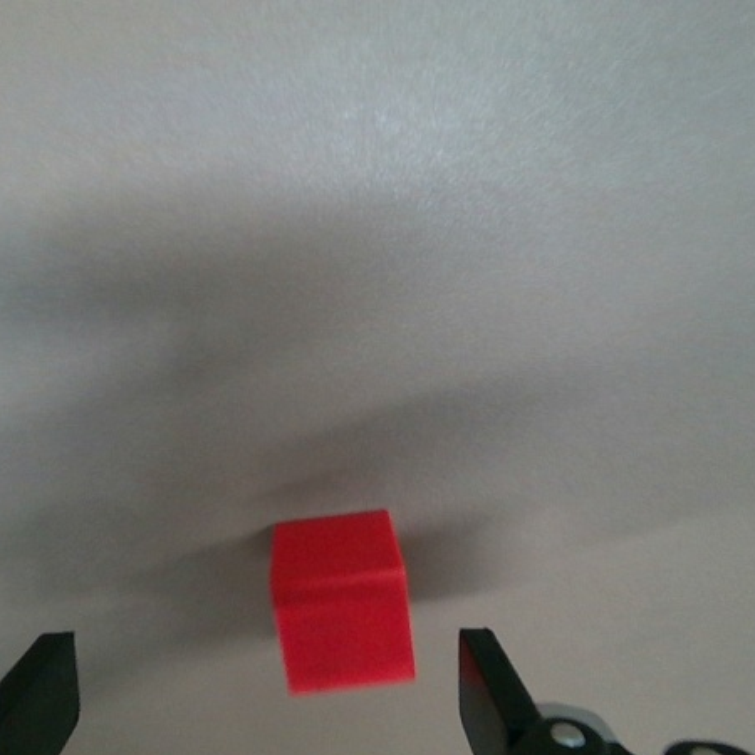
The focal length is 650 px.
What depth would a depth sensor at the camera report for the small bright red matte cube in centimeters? 16.6
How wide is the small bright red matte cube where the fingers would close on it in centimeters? 3.5
